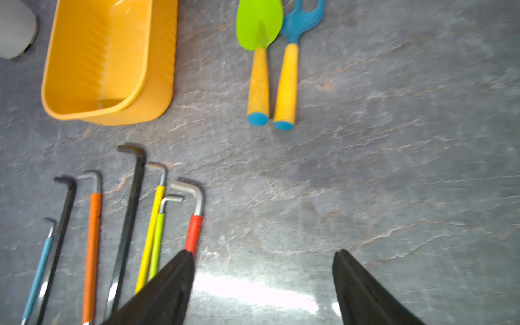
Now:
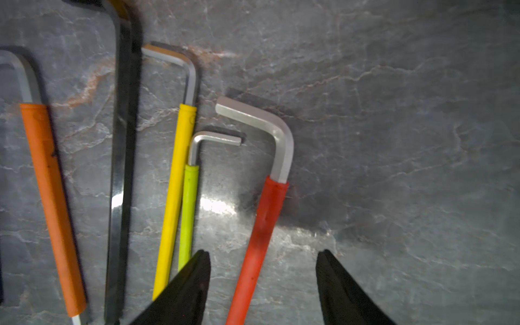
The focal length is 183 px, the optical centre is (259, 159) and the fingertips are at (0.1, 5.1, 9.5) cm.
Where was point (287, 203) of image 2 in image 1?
[204, 228]
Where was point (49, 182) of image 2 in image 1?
[93, 231]
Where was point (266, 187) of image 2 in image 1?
[192, 220]
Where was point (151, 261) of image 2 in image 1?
[136, 276]
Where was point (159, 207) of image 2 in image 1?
[144, 240]
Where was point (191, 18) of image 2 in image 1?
[165, 151]
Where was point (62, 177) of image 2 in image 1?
[99, 229]
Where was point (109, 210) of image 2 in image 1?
[119, 245]
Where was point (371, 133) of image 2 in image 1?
[236, 188]
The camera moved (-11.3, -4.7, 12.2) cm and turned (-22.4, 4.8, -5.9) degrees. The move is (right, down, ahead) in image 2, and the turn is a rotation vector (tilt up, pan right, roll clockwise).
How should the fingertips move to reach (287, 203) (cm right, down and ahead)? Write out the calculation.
Same point in image 1: (204, 228)
Lens distortion: small
Without the rotation = (204, 228) rotated by (22.4, -4.8, 5.9) degrees = (188, 148)
Parallax in x = 188 − 287 = -99 px
Pixels from centre = 188 − 259 = -71 px
Depth = (focal length × move right − pixels from centre × move ahead) / parallax = (183 × (-11.3) − (-71) × 12.2) / (-99) = (-2067.9 − (-866.2)) / (-99) = -1201.7 / (-99) = 12.1 cm
Right of the camera ≈ 1.8 cm
Down from the camera ≈ 2.7 cm
Offset = (right, down, depth) − fingertips = (1.8, 2.7, 12.1) − (0.1, 5.1, 9.5) = (1.7, -2.4, 2.6) cm
Between the fingers? no
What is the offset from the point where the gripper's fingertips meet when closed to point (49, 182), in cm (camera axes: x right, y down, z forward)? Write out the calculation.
Same point in image 1: (93, 231)
Lens distortion: small, but non-square pixels can throw off triangulation
Depth ≈ 12.8 cm
Right of the camera ≈ -14.8 cm
Down from the camera ≈ 1.5 cm
Offset = (right, down, depth) − fingertips = (-14.8, 1.5, 12.8) − (0.1, 5.1, 9.5) = (-14.9, -3.6, 3.3) cm
Between the fingers? no
